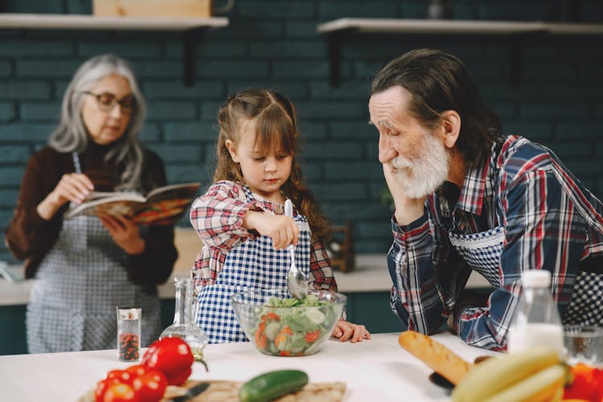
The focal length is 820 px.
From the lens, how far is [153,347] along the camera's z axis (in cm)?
153

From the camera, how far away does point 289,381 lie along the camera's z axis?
142cm

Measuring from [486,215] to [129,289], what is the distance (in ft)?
5.23

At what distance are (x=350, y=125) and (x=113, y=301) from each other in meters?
1.43

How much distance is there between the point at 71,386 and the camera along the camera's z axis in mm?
1554

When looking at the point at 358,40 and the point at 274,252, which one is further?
the point at 358,40

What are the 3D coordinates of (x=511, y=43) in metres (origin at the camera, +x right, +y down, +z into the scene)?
(1.01, -0.76, 3.96)

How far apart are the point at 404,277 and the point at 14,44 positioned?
2280mm

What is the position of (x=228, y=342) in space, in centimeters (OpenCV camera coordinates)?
(-17, 34, 195)

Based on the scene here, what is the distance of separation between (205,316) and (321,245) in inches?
14.9

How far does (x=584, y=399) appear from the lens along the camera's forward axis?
1317 millimetres

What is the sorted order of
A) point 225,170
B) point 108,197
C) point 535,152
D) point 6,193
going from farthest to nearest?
point 6,193 → point 108,197 → point 225,170 → point 535,152

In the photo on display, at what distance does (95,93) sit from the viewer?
10.7ft

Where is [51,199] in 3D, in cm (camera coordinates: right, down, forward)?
(-93, 0, 306)

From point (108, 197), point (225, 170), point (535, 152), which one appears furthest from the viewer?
point (108, 197)

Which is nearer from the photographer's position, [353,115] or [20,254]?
[20,254]

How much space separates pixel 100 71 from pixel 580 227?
7.03 ft

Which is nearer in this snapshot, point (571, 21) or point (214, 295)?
point (214, 295)

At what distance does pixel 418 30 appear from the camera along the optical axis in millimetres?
3701

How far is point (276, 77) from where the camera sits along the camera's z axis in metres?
3.82

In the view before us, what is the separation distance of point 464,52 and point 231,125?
6.86 feet

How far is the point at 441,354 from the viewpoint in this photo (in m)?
1.53

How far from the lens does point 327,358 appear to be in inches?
69.5
